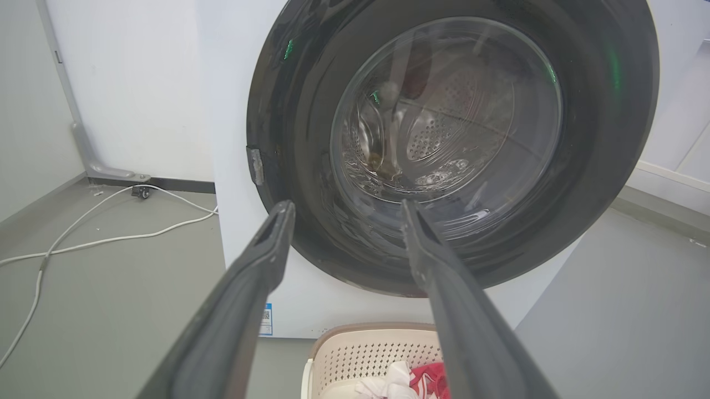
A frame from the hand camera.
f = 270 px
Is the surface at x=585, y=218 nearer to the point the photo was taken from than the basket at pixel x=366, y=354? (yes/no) Yes
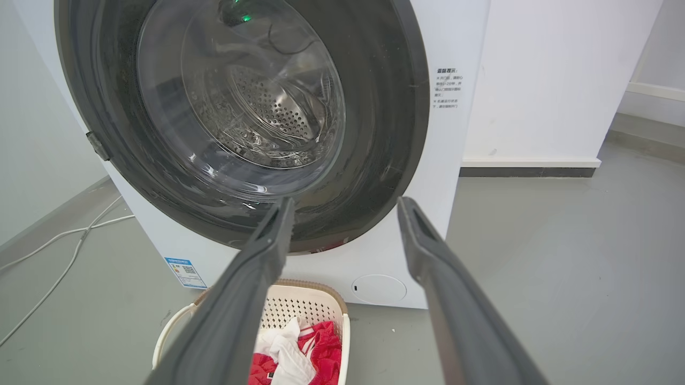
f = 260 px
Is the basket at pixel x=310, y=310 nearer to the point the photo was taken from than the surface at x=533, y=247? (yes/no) Yes
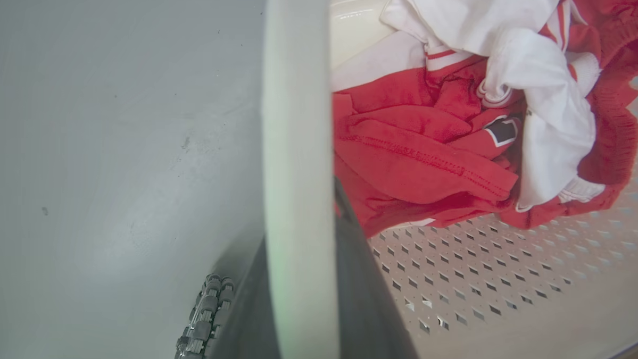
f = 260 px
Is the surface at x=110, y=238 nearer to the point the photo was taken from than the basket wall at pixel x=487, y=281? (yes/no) No
